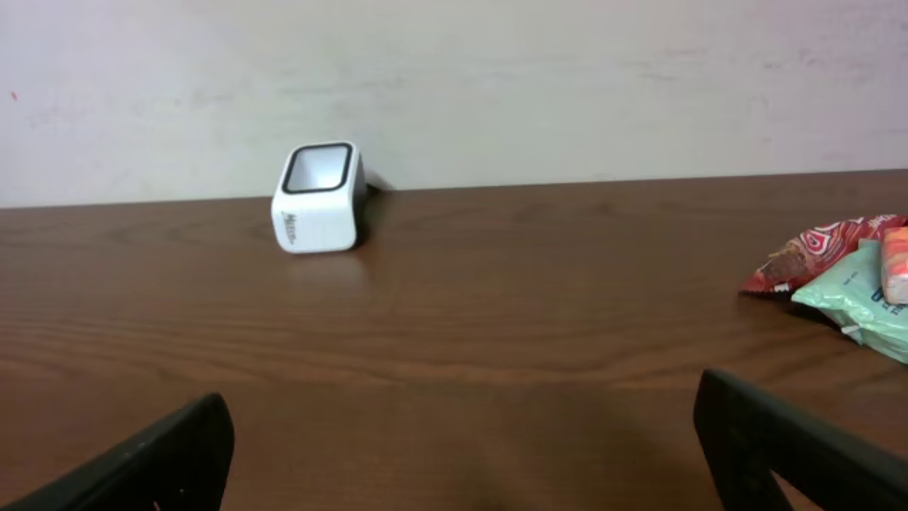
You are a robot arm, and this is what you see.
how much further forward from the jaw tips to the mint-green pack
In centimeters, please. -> about 20.5 cm
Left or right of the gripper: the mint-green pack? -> right
